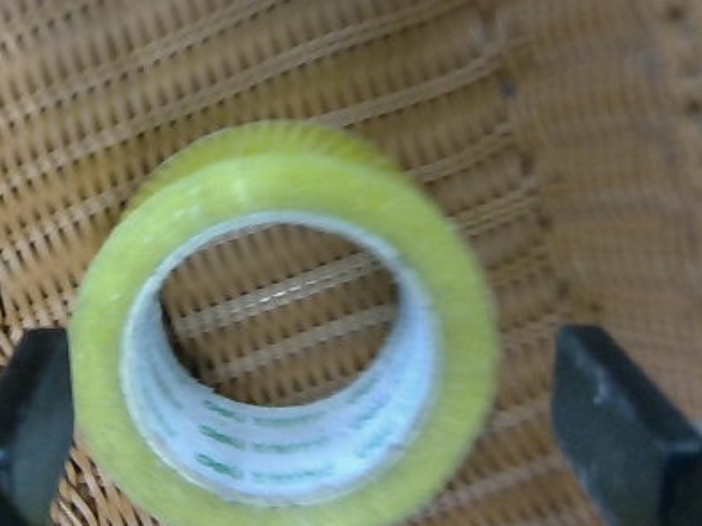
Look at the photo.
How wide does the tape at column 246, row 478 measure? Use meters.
0.112
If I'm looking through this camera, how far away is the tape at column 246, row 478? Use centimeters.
24.2
